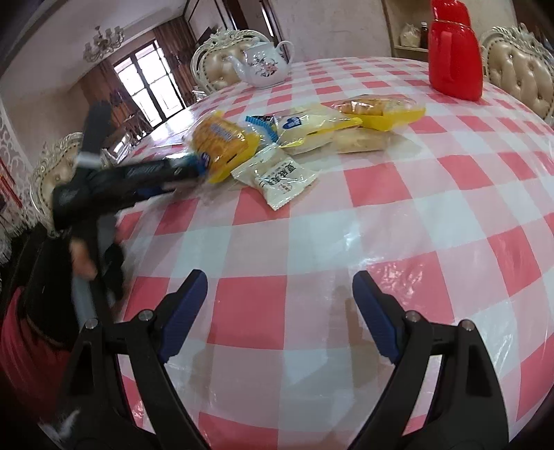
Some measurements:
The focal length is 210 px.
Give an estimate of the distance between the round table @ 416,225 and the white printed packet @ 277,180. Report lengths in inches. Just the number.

5.2

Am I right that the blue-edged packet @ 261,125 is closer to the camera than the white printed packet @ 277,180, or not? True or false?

false

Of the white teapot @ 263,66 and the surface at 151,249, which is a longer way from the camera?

white teapot @ 263,66

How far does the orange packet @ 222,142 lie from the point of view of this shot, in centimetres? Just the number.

21.4

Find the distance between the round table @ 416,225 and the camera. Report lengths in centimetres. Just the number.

14.3

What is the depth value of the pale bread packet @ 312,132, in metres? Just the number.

0.203

